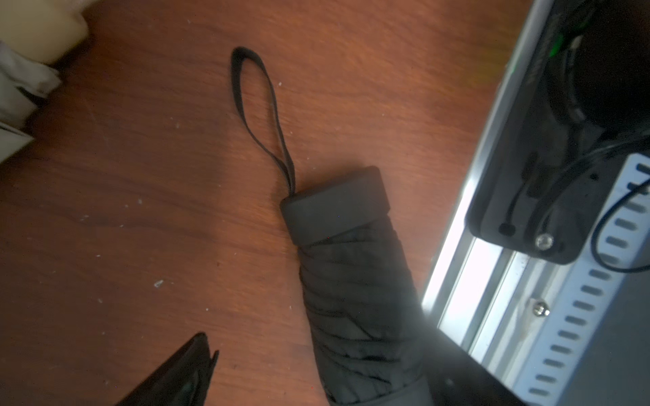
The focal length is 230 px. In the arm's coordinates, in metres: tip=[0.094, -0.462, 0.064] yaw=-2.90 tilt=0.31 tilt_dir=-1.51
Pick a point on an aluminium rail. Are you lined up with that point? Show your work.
Aluminium rail: at (453, 280)
Going straight down, the gripper lands at: (317, 304)
Offset right in the image ≈ 0.090 m
Offset up in the image ≈ -0.003 m
Image right, in the arm's axes = (cos(yaw), sin(yaw)) = (cos(-2.90), sin(-2.90)) = (-0.971, -0.239)
Image up, in the arm's axes = (-sin(yaw), cos(yaw)) = (0.239, -0.971)
Move = offset right × image right + offset up × image up = 0.090 × (-0.971, -0.239) + (-0.003) × (0.239, -0.971) = (-0.088, -0.019) m
Target = tip + move = (0.094, -0.462) + (-0.088, -0.019) = (0.006, -0.481) m
Length of the move = √((-0.088)² + (-0.019)²) = 0.090 m
Lined up (within 0.02 m)? 0.090 ≥ 0.02, so no
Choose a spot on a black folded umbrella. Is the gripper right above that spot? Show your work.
Black folded umbrella: at (354, 280)
Going straight down, the gripper lands at: (317, 304)
Offset right in the image ≈ 0.019 m
Offset up in the image ≈ 0.012 m
Image right, in the arm's axes = (cos(yaw), sin(yaw)) = (cos(-2.90), sin(-2.90)) = (-0.971, -0.239)
Image up, in the arm's axes = (-sin(yaw), cos(yaw)) = (0.239, -0.971)
Move = offset right × image right + offset up × image up = 0.019 × (-0.971, -0.239) + 0.012 × (0.239, -0.971) = (-0.016, -0.016) m
Target = tip + move = (0.094, -0.462) + (-0.016, -0.016) = (0.078, -0.478) m
Length of the move = √((-0.016)² + (-0.016)²) = 0.023 m
Lined up (within 0.02 m)? 0.023 ≥ 0.02, so no
